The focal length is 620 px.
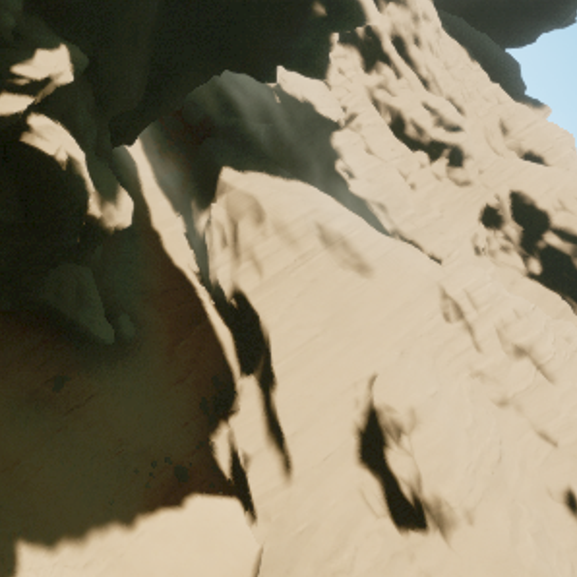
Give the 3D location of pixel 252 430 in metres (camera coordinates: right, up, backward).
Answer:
(-2.07, -6.84, -33.22)

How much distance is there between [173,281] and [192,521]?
1397cm

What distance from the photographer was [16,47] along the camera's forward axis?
51.7 ft

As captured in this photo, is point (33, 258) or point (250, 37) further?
point (250, 37)

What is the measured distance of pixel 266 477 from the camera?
102ft

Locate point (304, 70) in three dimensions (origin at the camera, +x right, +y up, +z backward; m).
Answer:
(0.86, 11.73, -32.15)

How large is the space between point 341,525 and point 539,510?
918 centimetres

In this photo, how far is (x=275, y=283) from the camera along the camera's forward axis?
121ft

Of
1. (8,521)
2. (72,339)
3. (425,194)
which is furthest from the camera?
(425,194)

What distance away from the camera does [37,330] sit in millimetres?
25723

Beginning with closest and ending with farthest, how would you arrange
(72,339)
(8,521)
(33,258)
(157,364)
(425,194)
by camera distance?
(33,258), (8,521), (72,339), (157,364), (425,194)

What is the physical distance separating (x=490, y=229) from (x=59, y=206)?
39.1 meters

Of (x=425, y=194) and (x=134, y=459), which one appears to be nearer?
(x=134, y=459)

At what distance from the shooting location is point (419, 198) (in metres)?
47.4

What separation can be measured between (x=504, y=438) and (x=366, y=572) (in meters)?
10.8

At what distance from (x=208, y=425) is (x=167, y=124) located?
24.3 meters

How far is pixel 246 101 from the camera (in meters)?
45.1

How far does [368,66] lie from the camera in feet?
169

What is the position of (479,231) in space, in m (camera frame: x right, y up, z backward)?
(13.61, 4.64, -48.09)

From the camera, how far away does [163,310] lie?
35.5m

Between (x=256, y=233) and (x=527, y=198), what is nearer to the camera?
(x=256, y=233)

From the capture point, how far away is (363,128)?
47.2m

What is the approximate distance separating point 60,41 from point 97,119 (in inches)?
177
